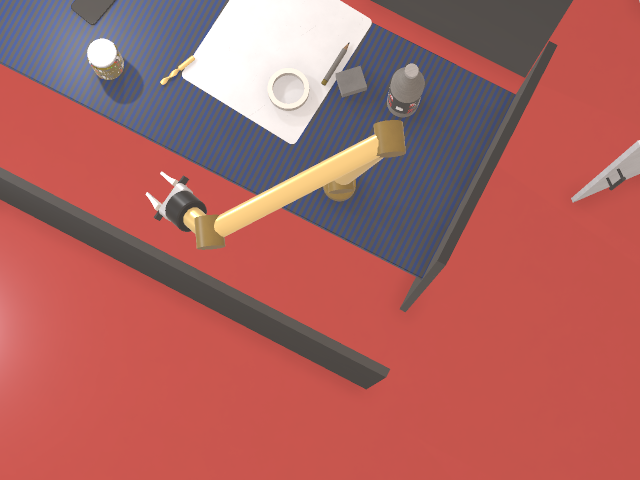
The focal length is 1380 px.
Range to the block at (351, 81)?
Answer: 3.29 m.
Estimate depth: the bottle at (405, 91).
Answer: 3.11 m.
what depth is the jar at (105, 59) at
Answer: 3.21 m.
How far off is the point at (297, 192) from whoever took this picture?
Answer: 2.82 m.
